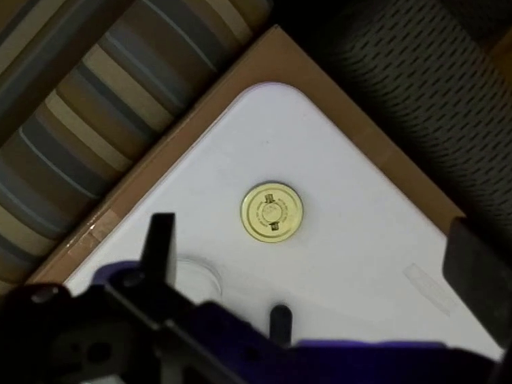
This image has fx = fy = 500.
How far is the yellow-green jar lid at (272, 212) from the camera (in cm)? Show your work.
True size: about 6.6 cm
Edge pixels: (241, 212), (302, 212)
Size in pixels = 302 - 241 = 61 px
Distance = focal length * true size / size in pixels = 500 * 6.6 / 61 = 54.1 cm
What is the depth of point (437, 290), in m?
0.563
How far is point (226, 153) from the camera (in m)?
0.528
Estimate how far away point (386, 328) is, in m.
0.566
